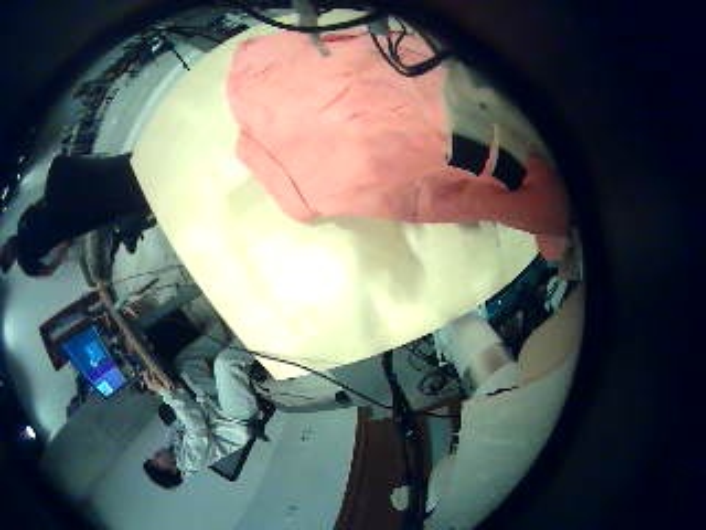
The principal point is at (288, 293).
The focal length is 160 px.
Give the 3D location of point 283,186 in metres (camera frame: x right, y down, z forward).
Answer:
(-0.006, -0.131, 0.179)

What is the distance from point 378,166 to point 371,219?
7.9 cm

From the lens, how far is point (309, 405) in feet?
5.388

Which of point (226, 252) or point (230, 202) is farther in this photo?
point (226, 252)

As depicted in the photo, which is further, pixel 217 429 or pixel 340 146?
pixel 217 429

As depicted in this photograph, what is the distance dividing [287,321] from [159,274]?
82.33 inches

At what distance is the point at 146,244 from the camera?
1571 mm

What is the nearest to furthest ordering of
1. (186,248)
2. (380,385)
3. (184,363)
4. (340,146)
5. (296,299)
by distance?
(340,146) → (296,299) → (186,248) → (380,385) → (184,363)

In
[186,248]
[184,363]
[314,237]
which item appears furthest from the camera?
[184,363]

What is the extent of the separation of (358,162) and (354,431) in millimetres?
1802

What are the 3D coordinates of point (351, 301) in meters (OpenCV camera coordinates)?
(0.100, 0.012, 0.250)

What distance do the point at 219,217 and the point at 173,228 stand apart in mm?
145

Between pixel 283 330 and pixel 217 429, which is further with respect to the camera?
pixel 217 429

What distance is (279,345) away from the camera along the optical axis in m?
0.343

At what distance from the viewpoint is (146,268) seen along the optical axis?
1749 mm

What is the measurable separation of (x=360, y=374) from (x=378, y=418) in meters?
1.079

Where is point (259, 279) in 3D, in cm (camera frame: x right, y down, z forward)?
(-5.2, -2.6, 28.9)

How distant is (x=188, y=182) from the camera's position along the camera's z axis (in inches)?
9.80

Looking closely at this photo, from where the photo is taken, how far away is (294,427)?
1.524 meters

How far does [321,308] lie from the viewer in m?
0.273

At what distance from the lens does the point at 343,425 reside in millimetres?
1279

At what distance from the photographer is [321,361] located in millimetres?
324

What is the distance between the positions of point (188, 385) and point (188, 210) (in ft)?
4.699
